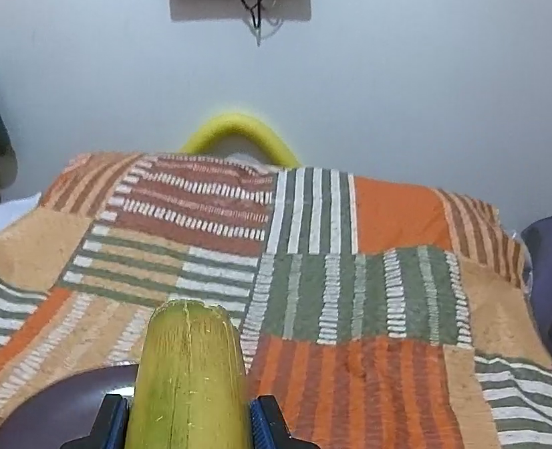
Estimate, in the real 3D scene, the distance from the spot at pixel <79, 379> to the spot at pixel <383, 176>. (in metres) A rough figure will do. approx. 1.18 m
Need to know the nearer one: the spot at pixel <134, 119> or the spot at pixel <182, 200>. the spot at pixel <182, 200>
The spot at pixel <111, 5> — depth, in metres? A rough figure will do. approx. 1.13 m
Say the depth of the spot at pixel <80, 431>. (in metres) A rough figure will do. approx. 0.22 m
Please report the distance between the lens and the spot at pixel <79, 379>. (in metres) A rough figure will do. approx. 0.25 m
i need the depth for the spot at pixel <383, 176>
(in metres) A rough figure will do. approx. 1.29 m
